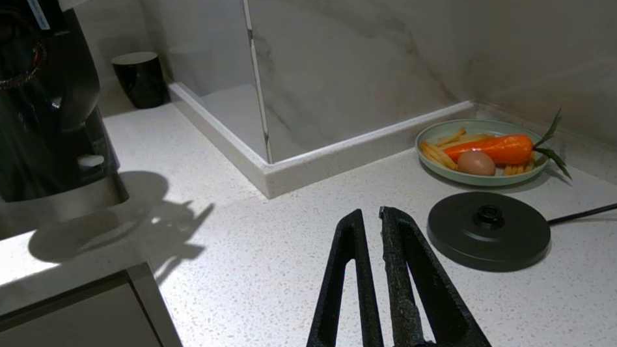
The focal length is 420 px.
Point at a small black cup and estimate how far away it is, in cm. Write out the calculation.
Position in the image: (138, 79)
Edges: (133, 53), (149, 108)
Size in pixels = √((149 - 133)² + (108 - 53)²) = 57 px
Actual size ≈ 11.4 cm
Depth = focal length · actual size / size in pixels = 420 · 11.4 / 57 = 84.0 cm
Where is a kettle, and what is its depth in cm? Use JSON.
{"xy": [58, 140], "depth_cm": 45.0}
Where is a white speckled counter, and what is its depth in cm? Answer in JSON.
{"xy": [252, 271], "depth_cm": 47.7}
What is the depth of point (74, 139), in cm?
46.6
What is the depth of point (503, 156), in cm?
59.6
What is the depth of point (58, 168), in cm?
46.3
